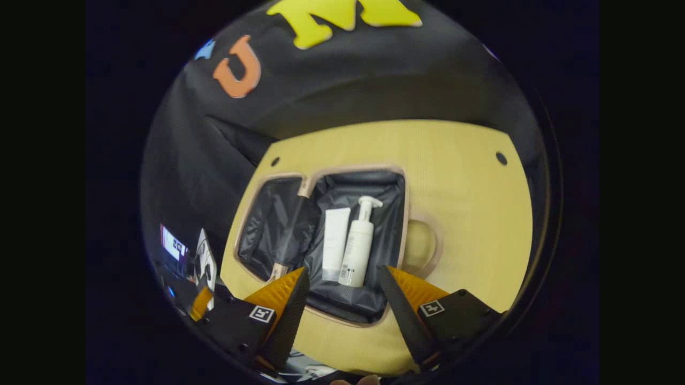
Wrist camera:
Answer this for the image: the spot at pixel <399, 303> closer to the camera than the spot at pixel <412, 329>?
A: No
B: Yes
A: No
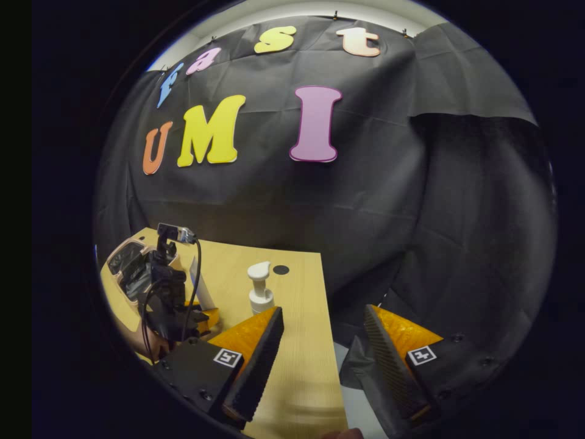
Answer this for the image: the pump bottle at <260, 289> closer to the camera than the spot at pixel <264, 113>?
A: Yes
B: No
A: Yes
